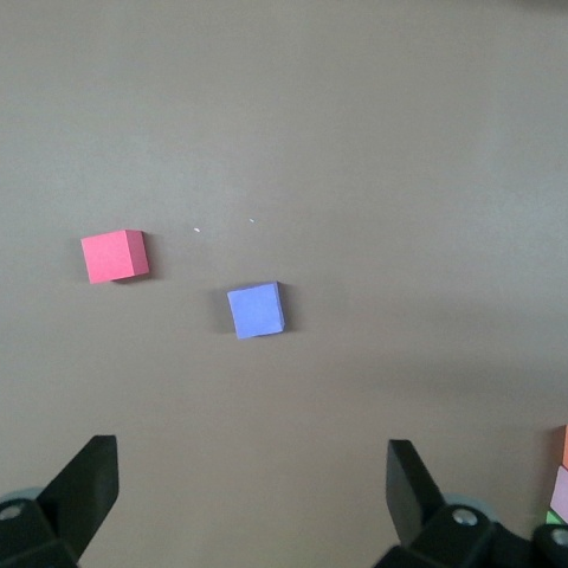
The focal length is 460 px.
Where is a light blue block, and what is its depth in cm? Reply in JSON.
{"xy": [256, 304], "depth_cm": 58.4}
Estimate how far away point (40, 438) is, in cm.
67.5
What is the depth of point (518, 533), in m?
0.656
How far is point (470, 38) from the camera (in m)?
0.599
